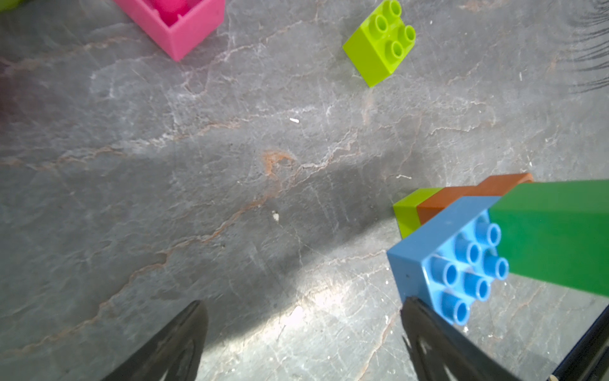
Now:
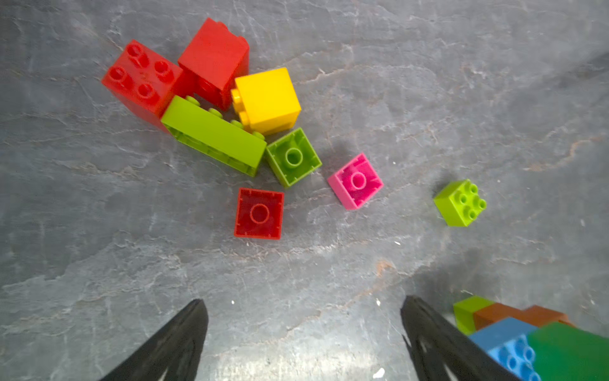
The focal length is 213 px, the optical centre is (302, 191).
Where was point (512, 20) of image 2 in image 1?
out of view
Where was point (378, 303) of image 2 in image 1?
[276, 217]
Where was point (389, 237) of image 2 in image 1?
[278, 111]
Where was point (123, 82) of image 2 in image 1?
out of view
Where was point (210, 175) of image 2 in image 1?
out of view
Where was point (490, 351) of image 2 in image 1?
[435, 233]
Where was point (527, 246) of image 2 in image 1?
[468, 109]
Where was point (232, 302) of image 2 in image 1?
out of view
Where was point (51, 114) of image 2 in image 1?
out of view
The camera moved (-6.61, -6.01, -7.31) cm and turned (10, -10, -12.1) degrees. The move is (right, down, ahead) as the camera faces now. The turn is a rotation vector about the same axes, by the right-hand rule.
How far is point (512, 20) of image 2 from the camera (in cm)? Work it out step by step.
Same point in image 1: out of view, so can't triangulate
Estimated depth ≈ 27.8 cm
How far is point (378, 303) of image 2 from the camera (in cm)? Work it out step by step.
Same point in image 1: (276, 217)
Lens distortion: small, but non-square pixels can throw off triangulation
Estimated depth ≈ 18.9 cm
